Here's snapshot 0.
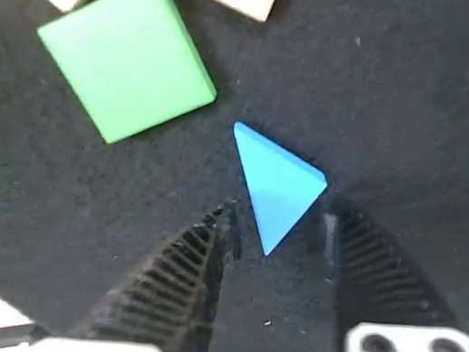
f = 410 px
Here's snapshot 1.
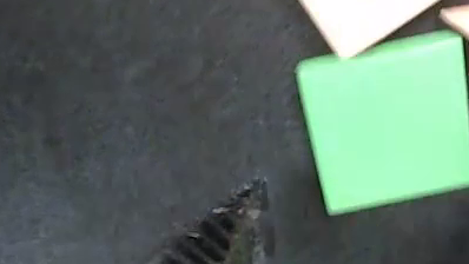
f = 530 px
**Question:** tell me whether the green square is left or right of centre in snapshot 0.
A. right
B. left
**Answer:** B

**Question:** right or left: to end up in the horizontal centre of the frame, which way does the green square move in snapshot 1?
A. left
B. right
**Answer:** A

